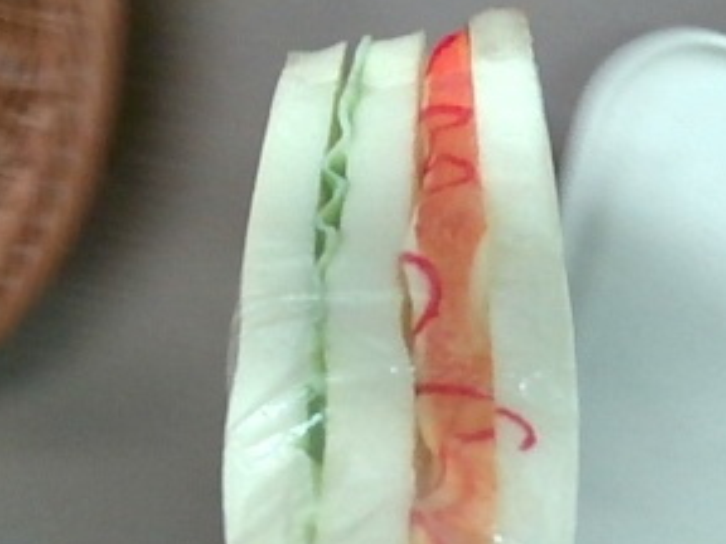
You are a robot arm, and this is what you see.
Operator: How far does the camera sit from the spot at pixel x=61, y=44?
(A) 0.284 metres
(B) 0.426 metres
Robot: A
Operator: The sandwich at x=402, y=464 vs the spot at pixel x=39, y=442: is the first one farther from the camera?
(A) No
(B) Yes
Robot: A
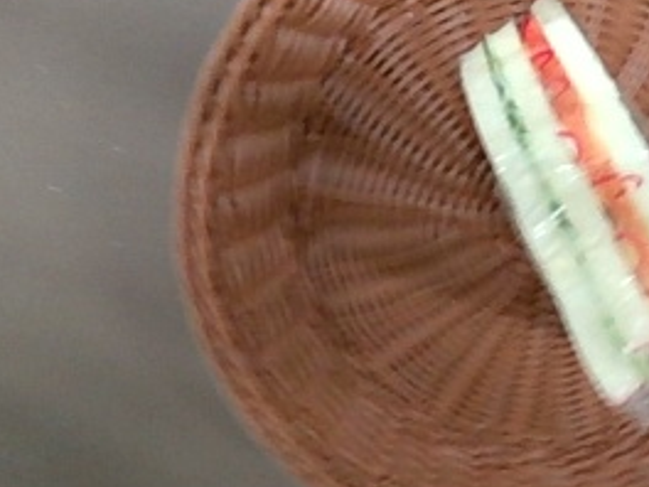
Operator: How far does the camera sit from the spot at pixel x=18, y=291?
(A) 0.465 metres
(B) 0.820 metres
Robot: A
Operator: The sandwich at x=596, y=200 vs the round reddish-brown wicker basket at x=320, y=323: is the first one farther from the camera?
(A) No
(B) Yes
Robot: A
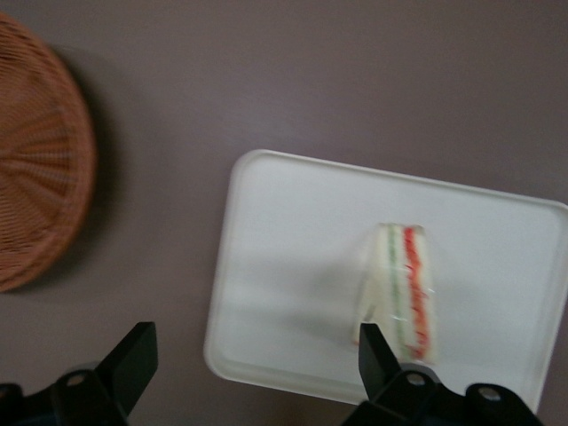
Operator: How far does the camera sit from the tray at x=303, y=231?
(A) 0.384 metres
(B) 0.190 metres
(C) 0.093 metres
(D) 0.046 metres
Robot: A
